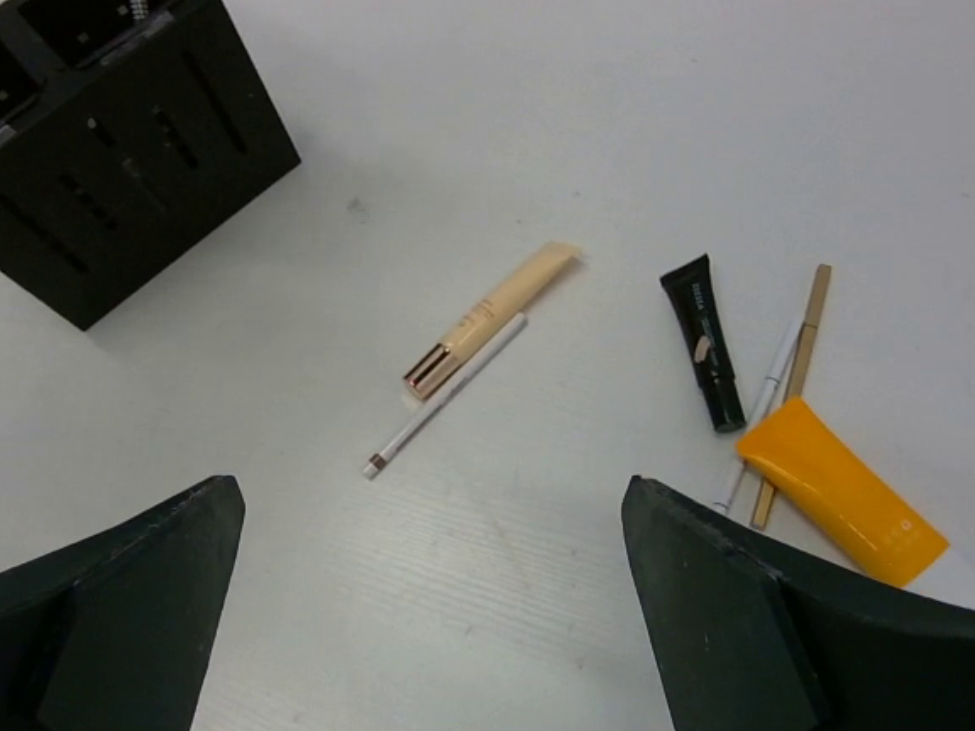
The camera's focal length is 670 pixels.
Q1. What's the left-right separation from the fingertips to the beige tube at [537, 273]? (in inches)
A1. About 2.4 in right.

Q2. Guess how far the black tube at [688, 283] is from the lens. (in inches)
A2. Approximately 14.2 in.

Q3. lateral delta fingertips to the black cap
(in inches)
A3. Should be 5.7 in right.

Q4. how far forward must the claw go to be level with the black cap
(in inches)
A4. 5.4 in in the pointing direction.

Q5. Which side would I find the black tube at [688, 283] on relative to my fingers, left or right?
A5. The answer is right.

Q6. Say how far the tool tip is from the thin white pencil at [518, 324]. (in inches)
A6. It measures 9.5 in.

